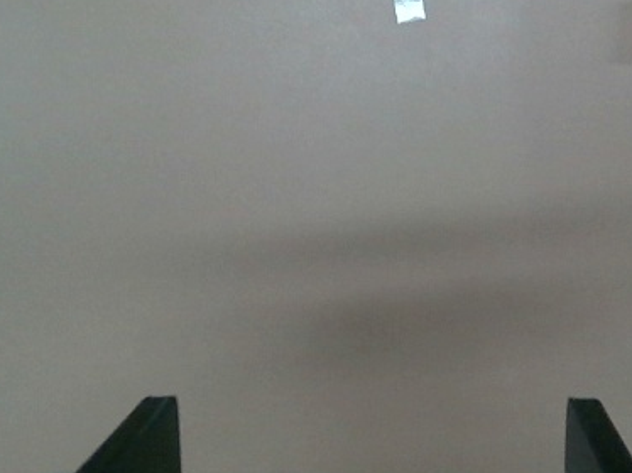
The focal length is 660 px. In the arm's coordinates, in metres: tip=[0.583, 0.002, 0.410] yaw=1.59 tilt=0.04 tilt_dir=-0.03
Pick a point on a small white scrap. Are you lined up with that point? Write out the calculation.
Small white scrap: at (411, 4)
Going straight down, the gripper lands at: (405, 175)
Offset right in the picture: about 0.008 m
Offset up in the picture: about 0.148 m
Picture right, in the arm's axes = (cos(yaw), sin(yaw)) = (cos(1.59), sin(1.59)) = (-0.019, 1.000)
Picture up, in the arm's axes = (-sin(yaw), cos(yaw)) = (-1.000, -0.019)
Move = offset right * picture right + offset up * picture up = 0.008 * (-0.019, 1.000) + 0.148 * (-1.000, -0.019) = (-0.148, 0.005) m
New position = tip + move = (0.583, 0.002) + (-0.148, 0.005) = (0.435, 0.007) m
Length of the move = sqrt((-0.148)^2 + 0.005^2) = 0.148 m
Lined up (within 0.02 m)? 0.148 >= 0.02, so no
